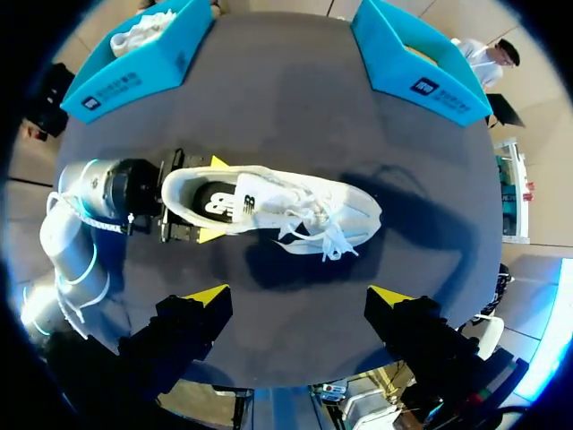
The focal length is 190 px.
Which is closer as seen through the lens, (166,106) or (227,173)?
(227,173)

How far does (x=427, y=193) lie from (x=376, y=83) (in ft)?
0.865

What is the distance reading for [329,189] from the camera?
21.7 cm

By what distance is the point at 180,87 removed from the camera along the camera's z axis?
25.7 centimetres

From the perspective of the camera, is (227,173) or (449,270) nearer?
(227,173)

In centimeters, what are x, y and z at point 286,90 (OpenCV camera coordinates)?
(-2.5, -24.1, 29.0)

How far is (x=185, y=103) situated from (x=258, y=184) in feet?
0.879

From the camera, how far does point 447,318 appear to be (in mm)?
354

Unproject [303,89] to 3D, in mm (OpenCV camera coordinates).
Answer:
(7, -249, 295)

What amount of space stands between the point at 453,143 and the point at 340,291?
0.490m

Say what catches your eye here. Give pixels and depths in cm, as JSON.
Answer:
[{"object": "shoe", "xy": [269, 206], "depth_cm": 19.3}]

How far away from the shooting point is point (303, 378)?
29.4cm

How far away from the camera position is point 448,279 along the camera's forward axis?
1.153 feet

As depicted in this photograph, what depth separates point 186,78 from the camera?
0.846 feet

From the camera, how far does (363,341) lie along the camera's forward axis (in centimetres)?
31.3

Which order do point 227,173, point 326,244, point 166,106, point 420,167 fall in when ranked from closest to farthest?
point 227,173 < point 326,244 < point 166,106 < point 420,167

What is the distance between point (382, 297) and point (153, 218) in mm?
345

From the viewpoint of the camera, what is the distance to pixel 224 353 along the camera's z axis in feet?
0.892
